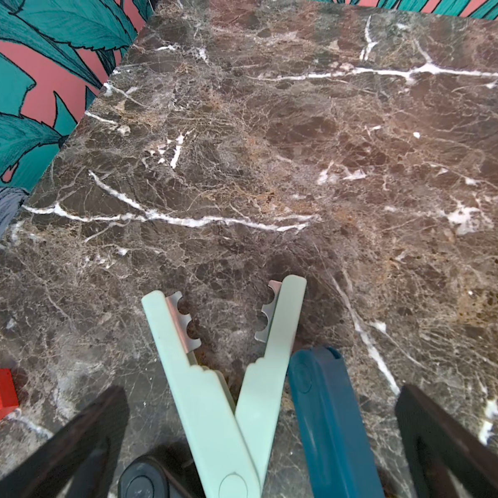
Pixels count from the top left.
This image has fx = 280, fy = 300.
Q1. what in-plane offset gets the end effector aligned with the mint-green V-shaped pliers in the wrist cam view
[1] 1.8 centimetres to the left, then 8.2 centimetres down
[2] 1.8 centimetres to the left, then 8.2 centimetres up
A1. [1] 1.8 centimetres to the left, then 8.2 centimetres down

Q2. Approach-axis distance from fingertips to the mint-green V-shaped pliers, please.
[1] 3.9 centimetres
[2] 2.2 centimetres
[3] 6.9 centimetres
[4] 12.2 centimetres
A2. [1] 3.9 centimetres

